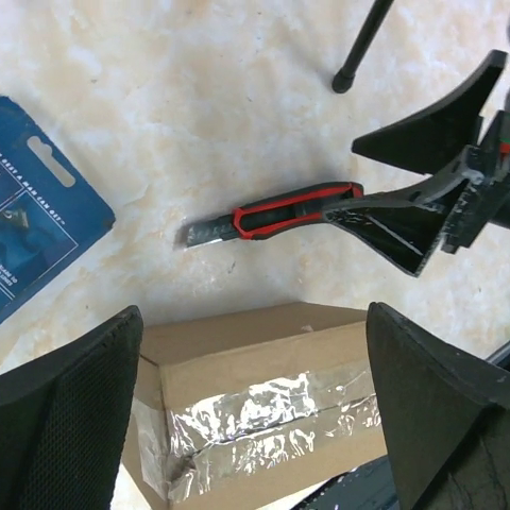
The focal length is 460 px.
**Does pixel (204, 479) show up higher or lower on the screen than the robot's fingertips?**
lower

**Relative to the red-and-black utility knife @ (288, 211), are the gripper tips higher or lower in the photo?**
lower

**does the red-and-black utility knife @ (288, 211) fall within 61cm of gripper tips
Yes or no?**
yes

